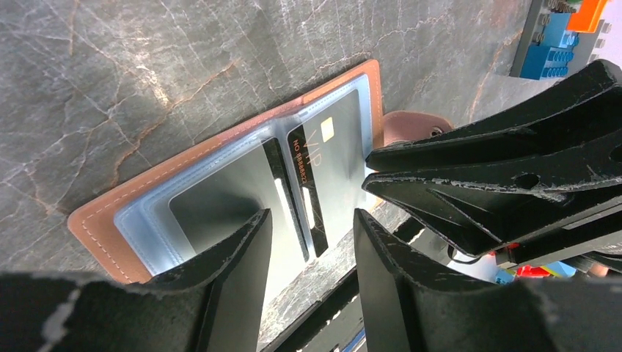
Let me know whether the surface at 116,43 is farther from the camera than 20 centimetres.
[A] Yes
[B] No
B
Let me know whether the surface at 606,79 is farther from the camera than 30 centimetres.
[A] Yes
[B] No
B
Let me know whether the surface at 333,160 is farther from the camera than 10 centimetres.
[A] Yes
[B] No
A
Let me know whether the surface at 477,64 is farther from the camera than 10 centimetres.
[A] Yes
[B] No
A
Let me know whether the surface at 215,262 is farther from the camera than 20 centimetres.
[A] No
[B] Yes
A
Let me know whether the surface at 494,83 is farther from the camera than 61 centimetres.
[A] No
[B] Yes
A
